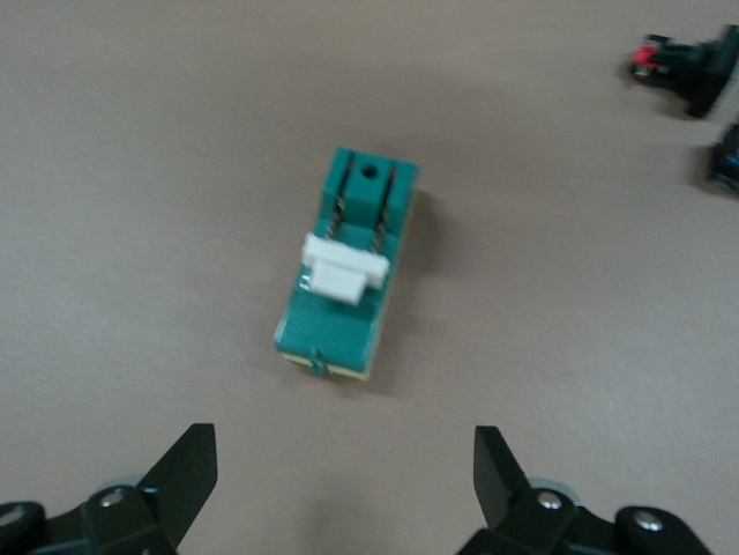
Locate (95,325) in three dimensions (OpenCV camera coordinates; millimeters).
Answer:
(-148, 23, 236)

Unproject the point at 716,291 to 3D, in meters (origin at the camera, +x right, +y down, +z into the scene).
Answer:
(0.194, 0.005, 0.251)

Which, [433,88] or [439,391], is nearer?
[439,391]

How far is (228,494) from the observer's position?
0.674 feet

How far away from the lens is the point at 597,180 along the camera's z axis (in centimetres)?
28.0

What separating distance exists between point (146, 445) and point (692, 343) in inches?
11.22

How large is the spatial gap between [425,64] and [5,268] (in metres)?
0.293

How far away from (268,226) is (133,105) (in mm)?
136

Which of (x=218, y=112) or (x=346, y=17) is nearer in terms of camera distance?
(x=218, y=112)

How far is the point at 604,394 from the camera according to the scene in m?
0.226

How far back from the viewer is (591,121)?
0.981 feet

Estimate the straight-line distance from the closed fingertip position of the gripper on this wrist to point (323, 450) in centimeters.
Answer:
5.4

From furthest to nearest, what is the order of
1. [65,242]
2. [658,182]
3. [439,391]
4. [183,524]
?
[658,182] → [65,242] → [439,391] → [183,524]

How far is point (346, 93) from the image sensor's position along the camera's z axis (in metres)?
0.305

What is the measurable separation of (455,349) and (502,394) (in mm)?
32

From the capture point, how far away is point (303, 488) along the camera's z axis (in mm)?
207

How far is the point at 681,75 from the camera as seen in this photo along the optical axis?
299mm

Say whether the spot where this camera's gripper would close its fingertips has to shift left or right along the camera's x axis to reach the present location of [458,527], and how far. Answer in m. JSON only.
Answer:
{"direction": "right", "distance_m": 0.049}

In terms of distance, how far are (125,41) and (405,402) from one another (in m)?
0.322

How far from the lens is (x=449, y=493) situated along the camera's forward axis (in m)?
0.207

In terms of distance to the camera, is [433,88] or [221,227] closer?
[221,227]

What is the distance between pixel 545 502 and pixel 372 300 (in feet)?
0.402

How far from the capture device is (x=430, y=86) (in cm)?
30.9

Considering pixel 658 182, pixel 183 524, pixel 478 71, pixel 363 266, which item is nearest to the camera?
pixel 183 524

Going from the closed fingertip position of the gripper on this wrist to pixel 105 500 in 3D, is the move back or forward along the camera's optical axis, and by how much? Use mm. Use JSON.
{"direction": "back", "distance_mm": 62}

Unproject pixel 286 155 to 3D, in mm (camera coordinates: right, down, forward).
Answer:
(-55, -80, 283)

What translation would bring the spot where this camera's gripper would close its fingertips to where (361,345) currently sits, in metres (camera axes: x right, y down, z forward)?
(0.005, -0.034, 0.040)
